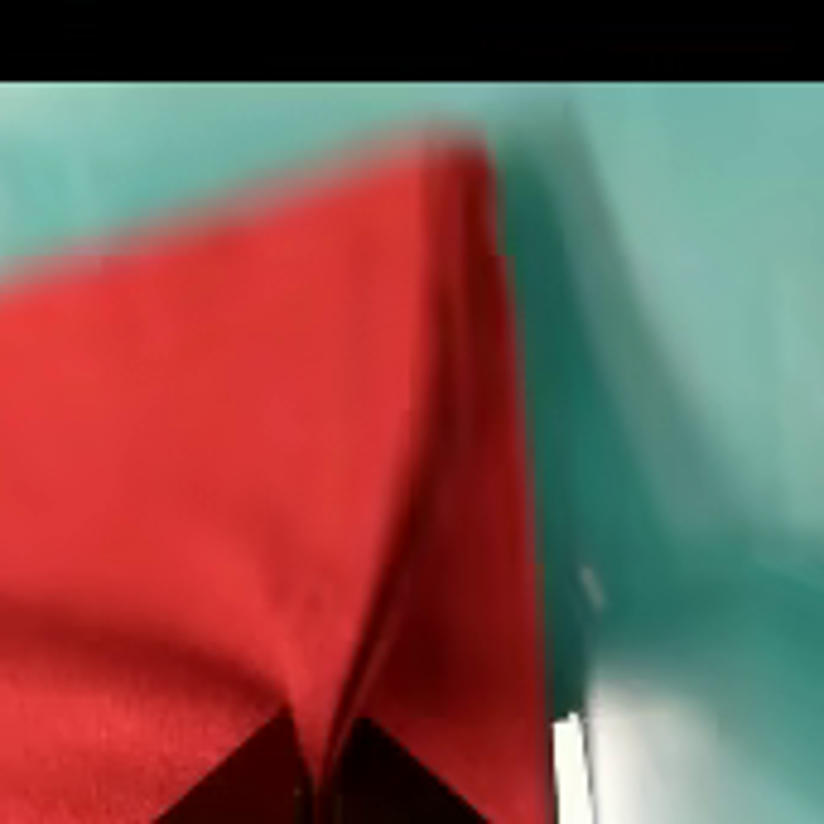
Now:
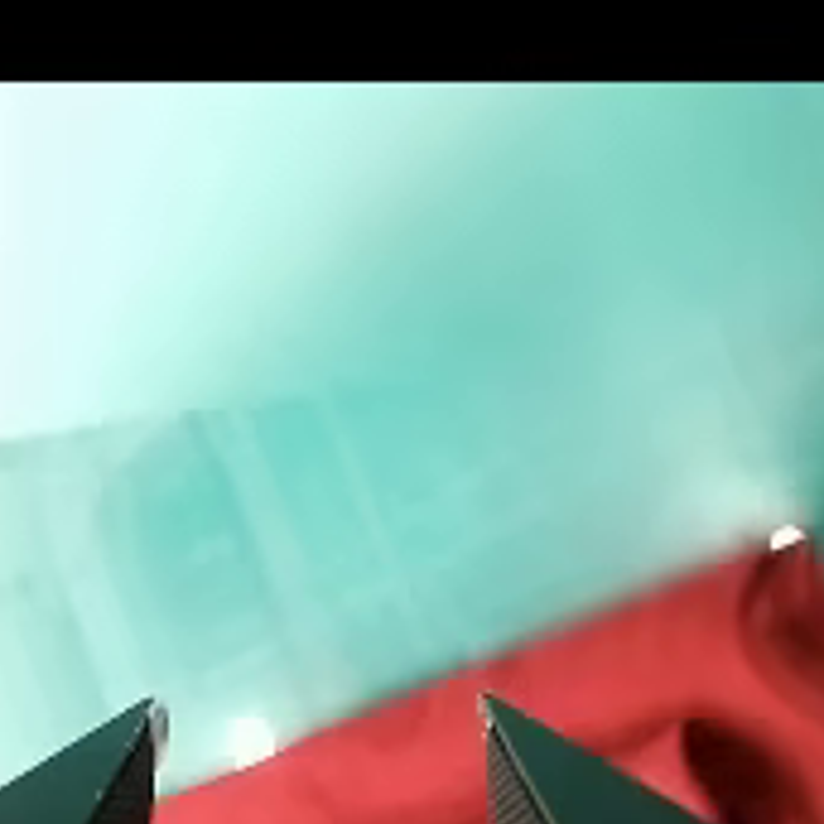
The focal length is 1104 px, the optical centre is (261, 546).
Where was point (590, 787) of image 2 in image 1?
on the gripper
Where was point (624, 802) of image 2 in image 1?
on the gripper
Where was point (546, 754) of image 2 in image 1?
on the gripper
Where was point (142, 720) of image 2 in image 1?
on the gripper
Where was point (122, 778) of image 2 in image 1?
on the gripper
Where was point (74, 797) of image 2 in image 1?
on the gripper
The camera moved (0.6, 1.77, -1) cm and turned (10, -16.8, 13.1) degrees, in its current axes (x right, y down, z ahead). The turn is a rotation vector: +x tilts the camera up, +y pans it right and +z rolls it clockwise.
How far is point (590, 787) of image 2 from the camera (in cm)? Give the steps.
Same point in image 1: it moves with the camera, so can't triangulate
Estimated depth ~ 12.9 cm
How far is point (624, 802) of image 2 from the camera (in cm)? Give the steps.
Same point in image 1: it moves with the camera, so can't triangulate
Estimated depth ~ 12.5 cm
